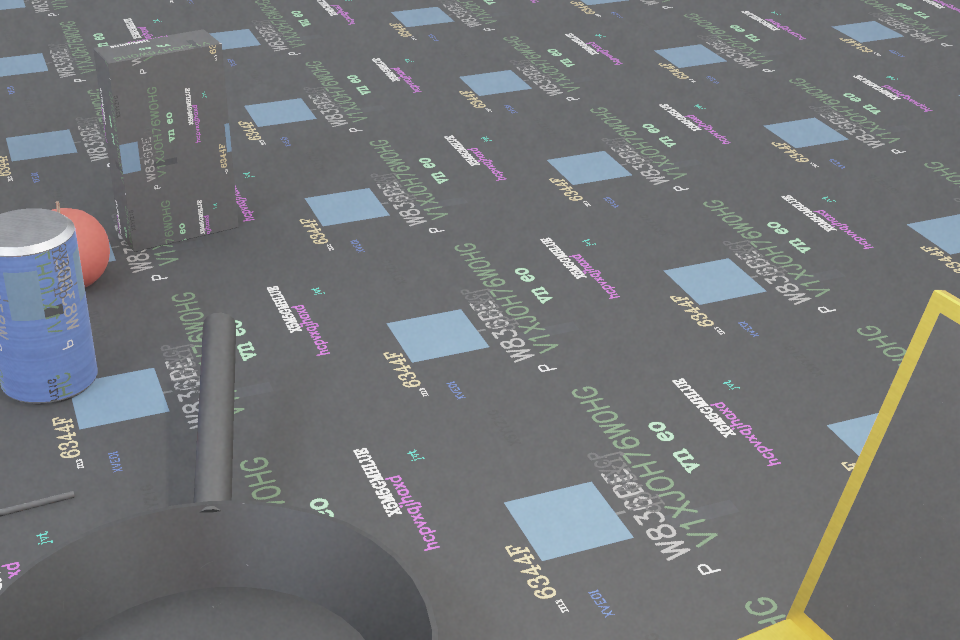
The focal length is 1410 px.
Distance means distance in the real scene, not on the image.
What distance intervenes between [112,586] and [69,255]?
9.90 inches

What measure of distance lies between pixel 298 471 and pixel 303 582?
0.400 ft

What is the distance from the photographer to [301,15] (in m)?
1.70

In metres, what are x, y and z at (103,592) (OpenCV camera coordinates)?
(-0.209, 0.151, 0.780)

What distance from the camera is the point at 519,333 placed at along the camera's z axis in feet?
3.46

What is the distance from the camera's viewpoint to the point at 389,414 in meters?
0.96

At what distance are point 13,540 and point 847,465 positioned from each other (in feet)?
1.72

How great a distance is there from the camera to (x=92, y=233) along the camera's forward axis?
42.68 inches

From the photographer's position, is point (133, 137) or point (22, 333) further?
point (133, 137)

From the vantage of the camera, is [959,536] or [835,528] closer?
[959,536]

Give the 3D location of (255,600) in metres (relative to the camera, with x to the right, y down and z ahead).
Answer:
(-0.127, 0.158, 0.794)

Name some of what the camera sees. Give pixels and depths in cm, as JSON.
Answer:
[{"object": "can", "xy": [43, 309], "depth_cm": 93.1}]

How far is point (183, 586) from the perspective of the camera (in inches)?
31.49

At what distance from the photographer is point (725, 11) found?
171.7 centimetres

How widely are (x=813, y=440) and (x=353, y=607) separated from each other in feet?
1.12

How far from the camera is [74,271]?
941 mm

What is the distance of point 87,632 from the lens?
2.529 feet

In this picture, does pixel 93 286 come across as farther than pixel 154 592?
Yes
